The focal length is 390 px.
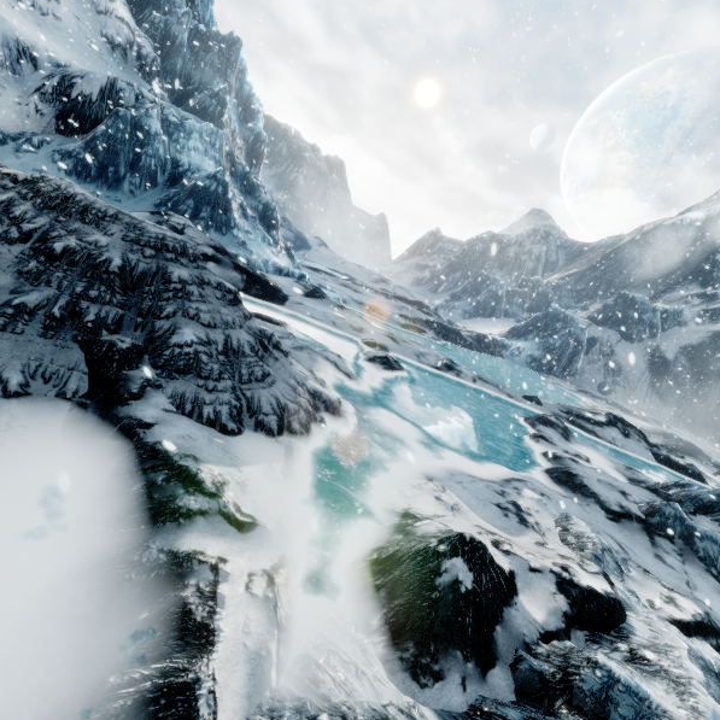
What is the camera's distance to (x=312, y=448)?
4.43 metres

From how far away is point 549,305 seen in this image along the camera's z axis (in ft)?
162

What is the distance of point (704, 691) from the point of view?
2.25m

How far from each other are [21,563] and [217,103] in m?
34.3

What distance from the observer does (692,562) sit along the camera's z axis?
4993 millimetres

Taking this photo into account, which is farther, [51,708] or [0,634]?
[0,634]

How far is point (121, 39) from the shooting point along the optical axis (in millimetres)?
24794

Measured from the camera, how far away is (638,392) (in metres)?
31.6

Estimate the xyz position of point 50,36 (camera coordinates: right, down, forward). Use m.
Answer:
(-15.36, -16.01, 19.79)

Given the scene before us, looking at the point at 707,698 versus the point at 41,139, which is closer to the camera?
the point at 707,698

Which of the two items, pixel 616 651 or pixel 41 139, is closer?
pixel 616 651

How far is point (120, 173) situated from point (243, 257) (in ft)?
18.9

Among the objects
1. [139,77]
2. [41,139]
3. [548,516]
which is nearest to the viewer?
[548,516]

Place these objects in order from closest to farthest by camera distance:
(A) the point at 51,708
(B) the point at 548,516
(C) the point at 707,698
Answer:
(A) the point at 51,708 < (C) the point at 707,698 < (B) the point at 548,516

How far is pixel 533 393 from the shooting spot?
19333 millimetres

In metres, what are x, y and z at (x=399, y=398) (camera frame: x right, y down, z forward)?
(0.88, 0.86, 8.44)

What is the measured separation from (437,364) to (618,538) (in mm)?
7857

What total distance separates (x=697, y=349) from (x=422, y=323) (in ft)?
91.0

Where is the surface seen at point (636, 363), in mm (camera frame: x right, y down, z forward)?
(24450, 368, 33764)

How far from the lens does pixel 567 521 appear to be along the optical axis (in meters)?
4.52

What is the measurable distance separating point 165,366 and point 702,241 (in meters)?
65.7

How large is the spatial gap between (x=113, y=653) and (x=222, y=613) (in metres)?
0.47

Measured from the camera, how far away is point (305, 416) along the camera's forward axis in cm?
460
